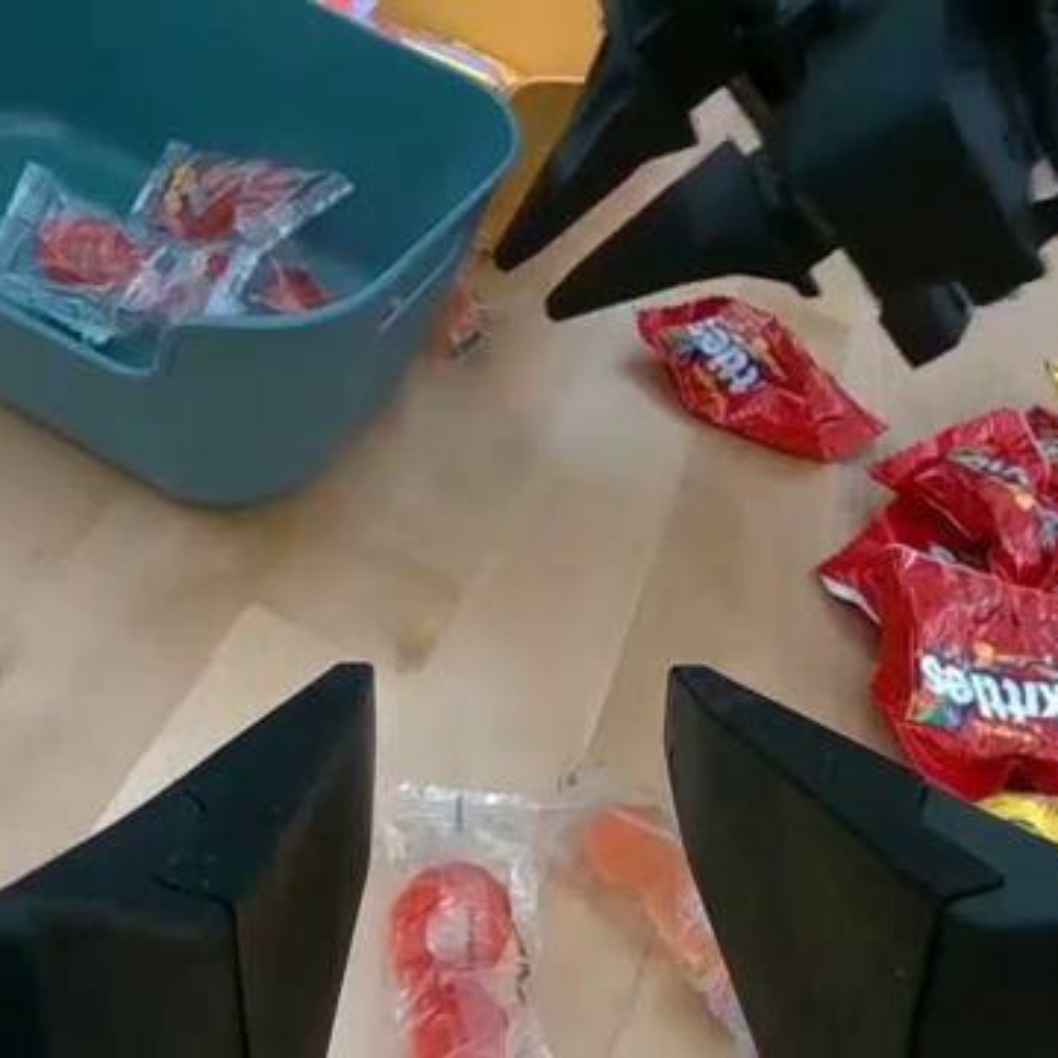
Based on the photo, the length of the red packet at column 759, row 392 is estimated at 3 inches.
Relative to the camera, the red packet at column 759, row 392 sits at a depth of 13 inches.
